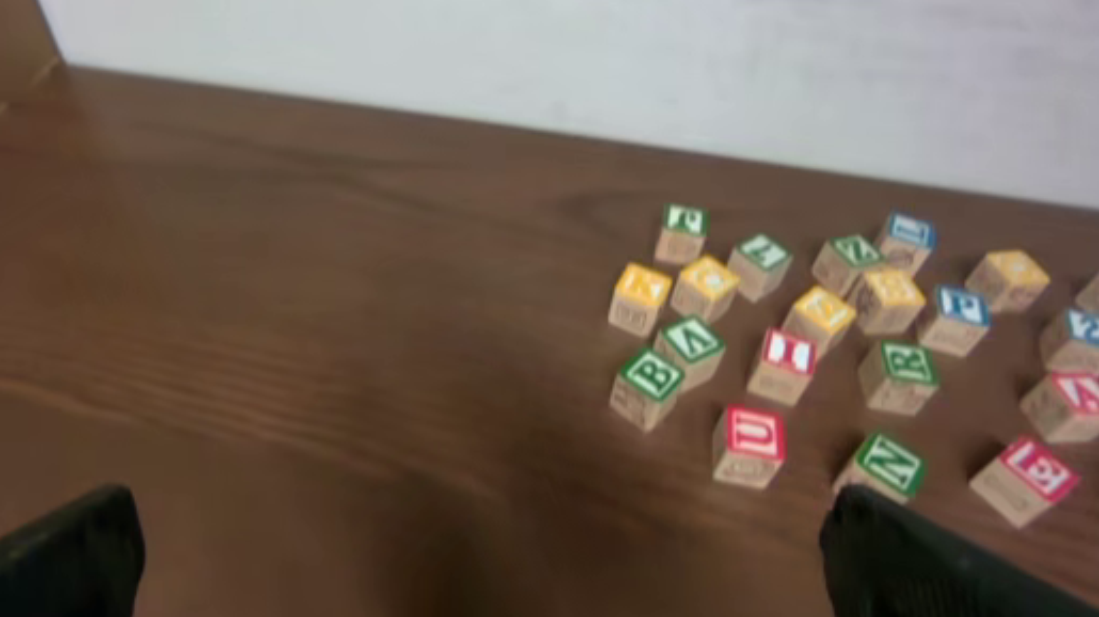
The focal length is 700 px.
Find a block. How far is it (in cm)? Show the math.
Pixel: (1023, 483)
Edges: (996, 509), (1050, 454)
Span in pixels = sqrt((1050 - 996)^2 + (509 - 454)^2) = 77 px
Physical span ≈ 4.0 cm
Depth = focal length * physical span / span in pixels = 700 * 4.0 / 77 = 36.4 cm
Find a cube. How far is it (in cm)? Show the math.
Pixel: (1072, 408)
Edges: (1048, 378), (1093, 438)
Span in pixels = sqrt((1093 - 1048)^2 + (438 - 378)^2) = 75 px
Physical span ≈ 4.2 cm
Depth = focal length * physical span / span in pixels = 700 * 4.2 / 75 = 39.2 cm
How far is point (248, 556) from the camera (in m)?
0.350
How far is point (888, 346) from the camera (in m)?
0.417
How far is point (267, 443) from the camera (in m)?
0.394
